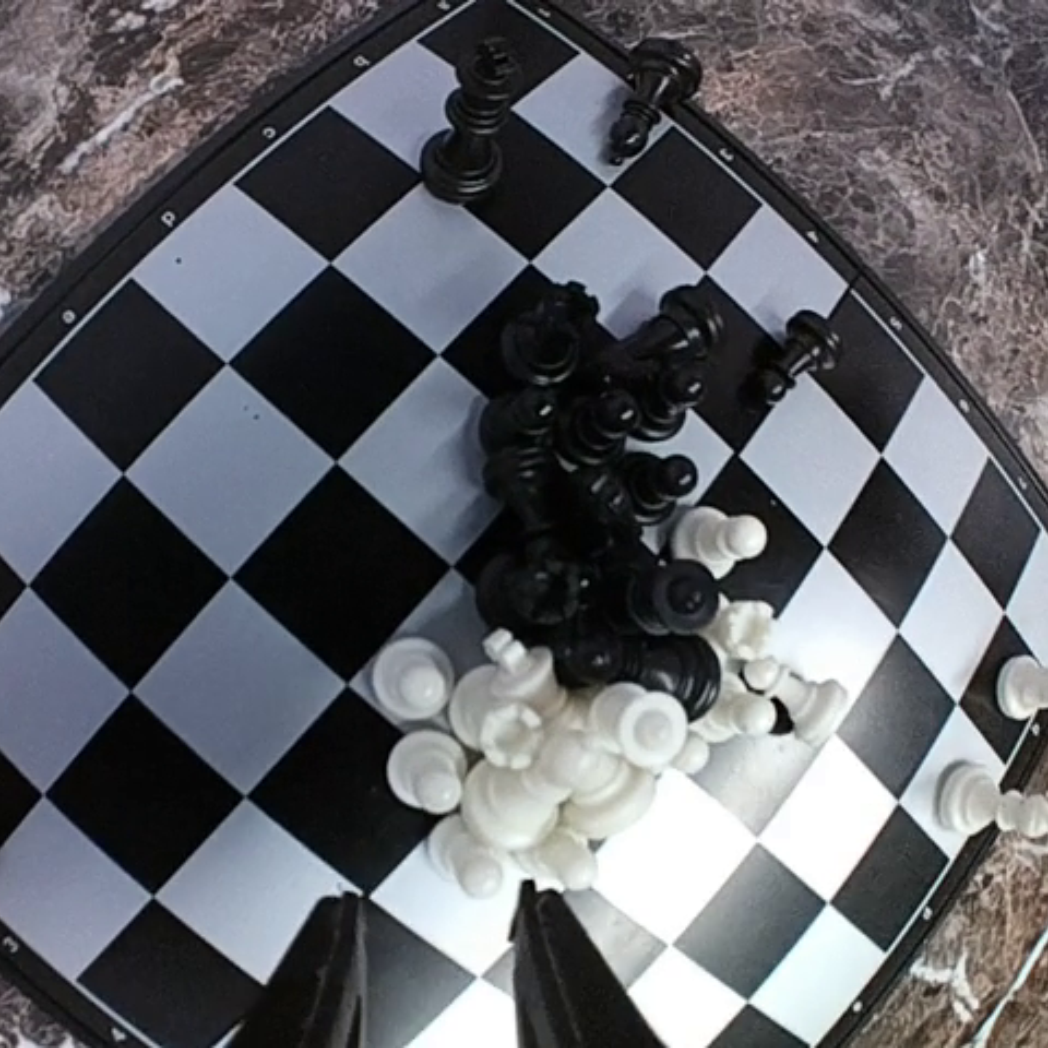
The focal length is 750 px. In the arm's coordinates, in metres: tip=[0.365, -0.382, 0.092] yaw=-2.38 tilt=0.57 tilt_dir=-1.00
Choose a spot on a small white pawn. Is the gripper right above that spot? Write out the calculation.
Small white pawn: at (413, 677)
Going straight down, the gripper lands at: (405, 828)
Gap right in the picture ≈ 0.001 m
Gap up in the picture ≈ 0.032 m
Picture right, in the arm's axes = (cos(yaw), sin(yaw)) = (cos(-2.38), sin(-2.38)) = (-0.724, -0.690)
Picture up, in the arm's axes = (-sin(yaw), cos(yaw)) = (0.690, -0.724)
Move = gap right × picture right + gap up × picture up = 0.001 × (-0.724, -0.690) + 0.032 × (0.690, -0.724) = (0.021, -0.024) m
New position = tip + move = (0.365, -0.382) + (0.021, -0.024) = (0.386, -0.406) m
Length of the move = √(0.021² + (-0.024)²) = 0.032 m
Lined up (within 0.02 m)? 0.032 ≥ 0.02, so no
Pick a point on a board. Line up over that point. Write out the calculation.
Board: at (88, 638)
Going straight down, the gripper lands at: (405, 828)
Gap right in the picture ≈ -0.065 m
Gap up in the picture ≈ 0.039 m
Picture right, in the arm's axes = (cos(yaw), sin(yaw)) = (cos(-2.38), sin(-2.38)) = (-0.724, -0.690)
Picture up, in the arm's axes = (-sin(yaw), cos(yaw)) = (0.690, -0.724)
Move = gap right × picture right + gap up × picture up = -0.065 × (-0.724, -0.690) + 0.039 × (0.690, -0.724) = (0.074, 0.017) m
New position = tip + move = (0.365, -0.382) + (0.074, 0.017) = (0.439, -0.365) m
Length of the move = √(0.074² + 0.017²) = 0.076 m
Lined up to begin with (within 0.02 m)? 0.076 ≥ 0.02, so no
